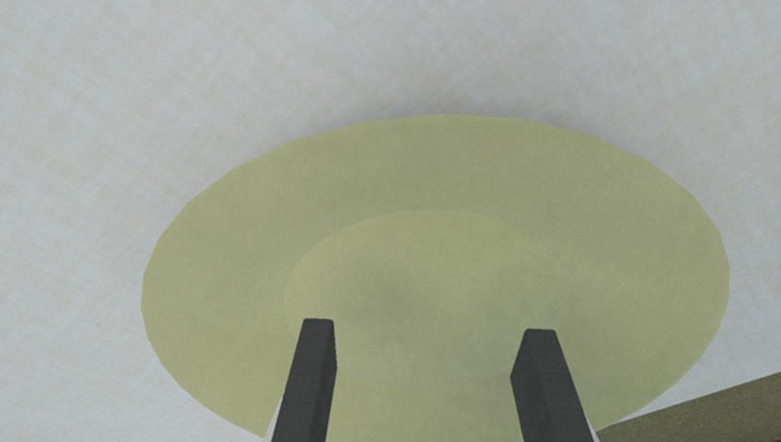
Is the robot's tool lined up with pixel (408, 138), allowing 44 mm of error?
nope

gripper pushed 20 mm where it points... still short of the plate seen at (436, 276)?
yep

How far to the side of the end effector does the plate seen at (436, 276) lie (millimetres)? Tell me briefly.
For the plate seen at (436, 276): 6 mm right.

